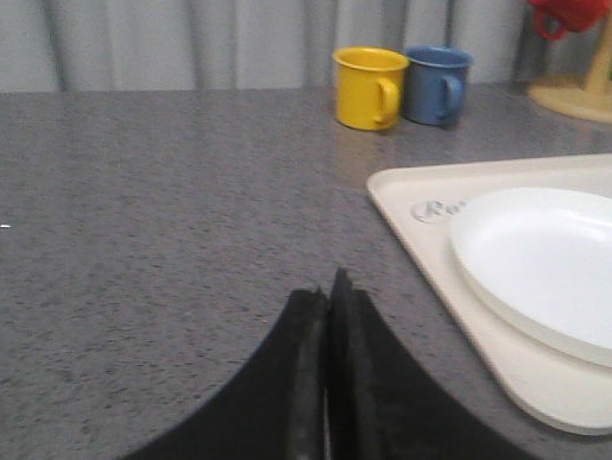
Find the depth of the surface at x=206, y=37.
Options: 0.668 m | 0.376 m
0.668 m
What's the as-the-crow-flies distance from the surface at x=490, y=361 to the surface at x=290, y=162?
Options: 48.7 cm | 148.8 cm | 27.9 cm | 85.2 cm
27.9 cm
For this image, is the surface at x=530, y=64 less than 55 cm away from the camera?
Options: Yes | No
No
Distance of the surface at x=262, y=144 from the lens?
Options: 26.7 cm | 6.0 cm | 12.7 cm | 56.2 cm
56.2 cm
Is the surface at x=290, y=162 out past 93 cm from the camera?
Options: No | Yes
No
